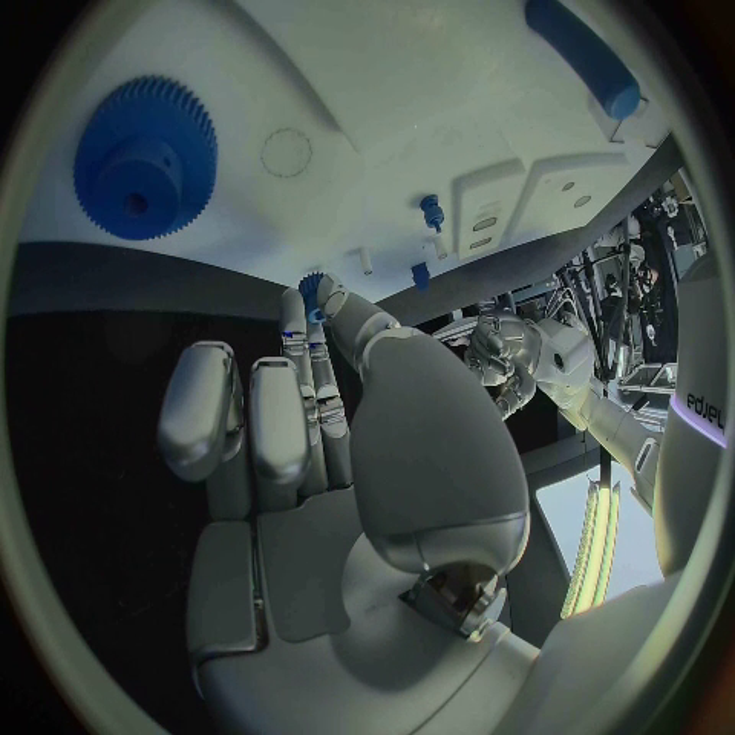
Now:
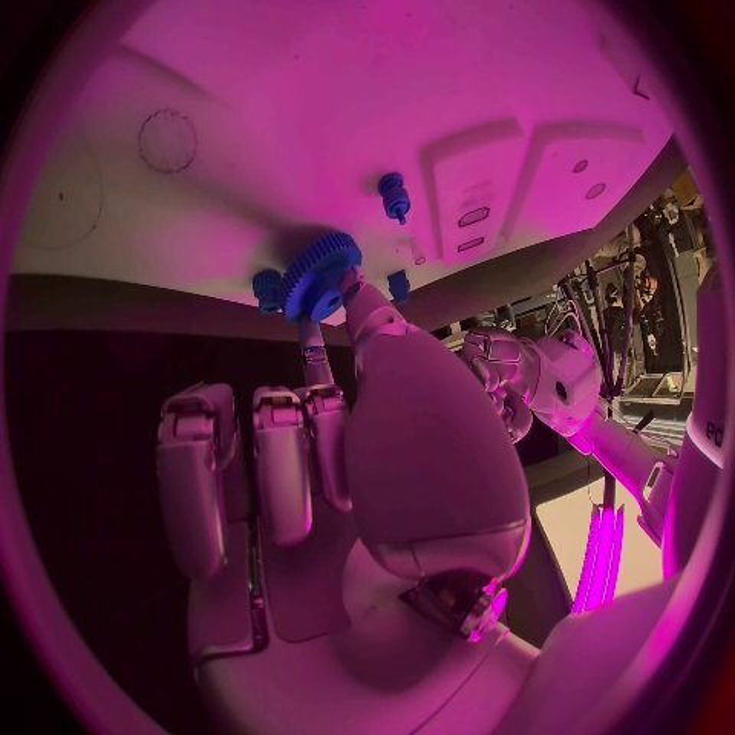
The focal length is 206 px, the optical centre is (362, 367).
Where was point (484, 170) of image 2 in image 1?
[495, 194]
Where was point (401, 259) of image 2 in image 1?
[426, 254]
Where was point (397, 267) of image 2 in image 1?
[420, 260]
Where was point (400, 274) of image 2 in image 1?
[422, 266]
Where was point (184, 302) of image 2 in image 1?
[242, 284]
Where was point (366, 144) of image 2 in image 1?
[419, 177]
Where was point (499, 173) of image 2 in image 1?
[506, 195]
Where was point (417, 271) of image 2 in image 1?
[437, 263]
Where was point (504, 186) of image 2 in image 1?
[508, 202]
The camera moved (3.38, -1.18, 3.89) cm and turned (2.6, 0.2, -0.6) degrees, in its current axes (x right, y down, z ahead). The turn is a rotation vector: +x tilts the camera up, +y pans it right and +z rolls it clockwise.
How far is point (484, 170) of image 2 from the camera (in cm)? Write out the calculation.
In image 1: (495, 194)
Lens distortion: too large to triangulate
Depth by eye: about 8.0 cm
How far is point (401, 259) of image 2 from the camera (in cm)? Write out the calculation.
In image 1: (426, 254)
Lens distortion: too large to triangulate
Depth by eye: about 17.3 cm
